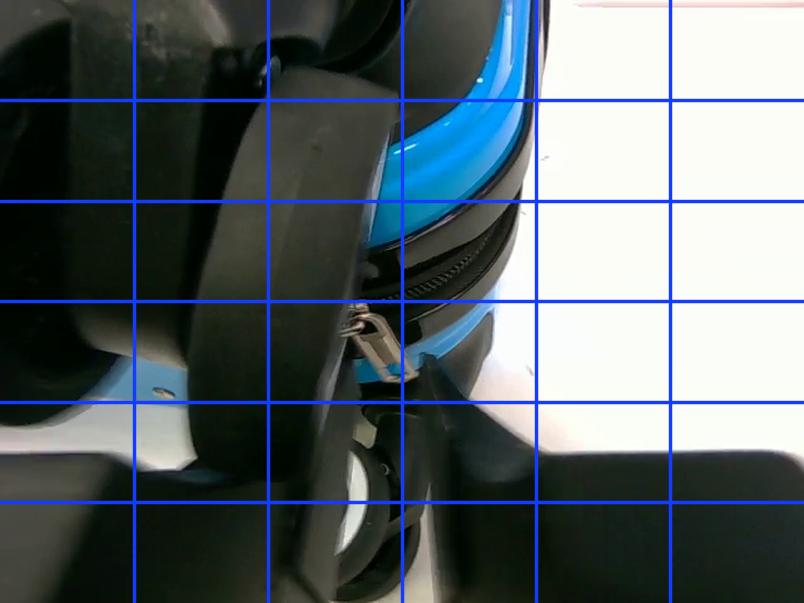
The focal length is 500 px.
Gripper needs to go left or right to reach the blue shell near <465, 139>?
right
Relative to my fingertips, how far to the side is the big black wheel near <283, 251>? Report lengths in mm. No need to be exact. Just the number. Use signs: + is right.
-9
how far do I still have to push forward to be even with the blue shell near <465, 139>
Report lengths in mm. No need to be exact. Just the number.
12
